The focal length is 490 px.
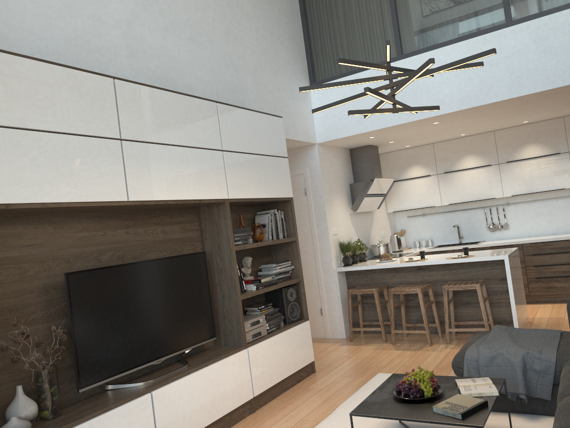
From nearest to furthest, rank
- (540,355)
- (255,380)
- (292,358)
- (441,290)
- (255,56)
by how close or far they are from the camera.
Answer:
(540,355), (255,380), (292,358), (255,56), (441,290)

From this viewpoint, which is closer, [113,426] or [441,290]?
[113,426]

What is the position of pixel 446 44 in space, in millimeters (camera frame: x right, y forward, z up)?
(1714, 5250, 1803)

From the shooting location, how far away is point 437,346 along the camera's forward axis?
16.7 feet

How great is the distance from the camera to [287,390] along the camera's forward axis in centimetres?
430

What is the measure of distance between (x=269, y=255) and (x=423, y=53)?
2.75 meters

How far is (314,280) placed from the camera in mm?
6183

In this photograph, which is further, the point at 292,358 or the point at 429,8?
the point at 429,8

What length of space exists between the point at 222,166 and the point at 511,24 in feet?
10.8

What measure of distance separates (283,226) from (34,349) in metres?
2.59

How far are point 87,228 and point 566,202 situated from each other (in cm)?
628

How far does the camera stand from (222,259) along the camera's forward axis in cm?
396

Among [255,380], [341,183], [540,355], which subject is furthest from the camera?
[341,183]

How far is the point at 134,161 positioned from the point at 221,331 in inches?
62.9

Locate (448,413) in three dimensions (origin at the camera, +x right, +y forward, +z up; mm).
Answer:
(831, 2501, -1008)

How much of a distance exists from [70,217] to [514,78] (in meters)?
4.27

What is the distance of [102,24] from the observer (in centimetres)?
352

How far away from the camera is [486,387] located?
2775 mm

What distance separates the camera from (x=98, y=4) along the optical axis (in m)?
3.51

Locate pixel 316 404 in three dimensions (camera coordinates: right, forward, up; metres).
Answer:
(0.25, 3.89, -1.50)

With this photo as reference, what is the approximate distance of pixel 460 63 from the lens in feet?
8.58

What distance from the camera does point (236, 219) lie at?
4.52 meters

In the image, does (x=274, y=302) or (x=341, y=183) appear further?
(x=341, y=183)
